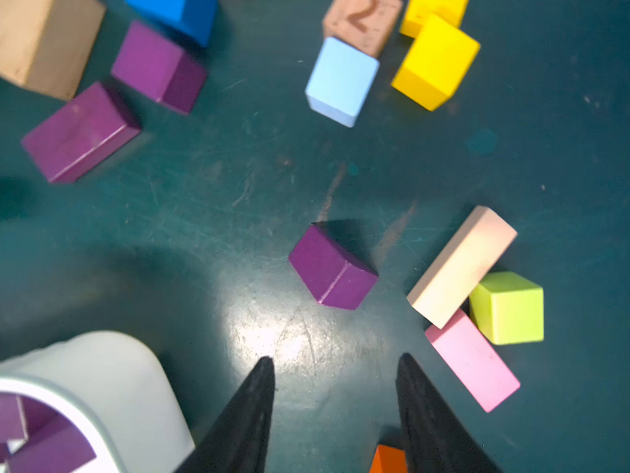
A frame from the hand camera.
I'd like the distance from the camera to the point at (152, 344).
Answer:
19.5 cm
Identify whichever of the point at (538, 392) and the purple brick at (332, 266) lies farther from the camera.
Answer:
the point at (538, 392)
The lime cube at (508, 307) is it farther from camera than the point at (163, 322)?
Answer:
no
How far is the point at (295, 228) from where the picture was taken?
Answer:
17.8 cm
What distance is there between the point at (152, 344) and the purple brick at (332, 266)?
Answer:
14.2 cm
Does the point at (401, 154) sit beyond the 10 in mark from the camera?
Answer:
no
